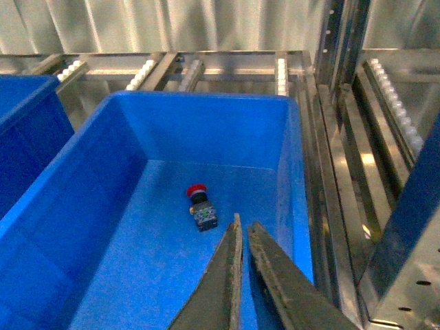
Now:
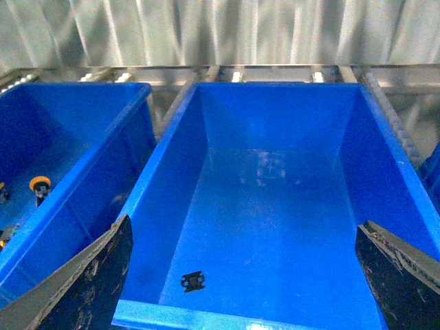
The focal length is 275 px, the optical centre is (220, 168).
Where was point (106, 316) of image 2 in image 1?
on the gripper
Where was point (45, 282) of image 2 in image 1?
on the gripper
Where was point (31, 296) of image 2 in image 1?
on the gripper
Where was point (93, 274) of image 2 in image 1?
on the gripper
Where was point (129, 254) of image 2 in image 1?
on the gripper
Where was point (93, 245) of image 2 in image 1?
on the gripper
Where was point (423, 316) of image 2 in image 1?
on the gripper
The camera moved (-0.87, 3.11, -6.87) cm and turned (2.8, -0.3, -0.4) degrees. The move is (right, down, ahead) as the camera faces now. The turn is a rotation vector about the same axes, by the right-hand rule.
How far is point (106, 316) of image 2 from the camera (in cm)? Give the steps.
In image 1: it moves with the camera, so can't triangulate
Depth by eye: about 8.4 cm
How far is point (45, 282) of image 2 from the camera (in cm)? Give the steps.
In image 1: it moves with the camera, so can't triangulate
Depth by eye: about 6.9 cm
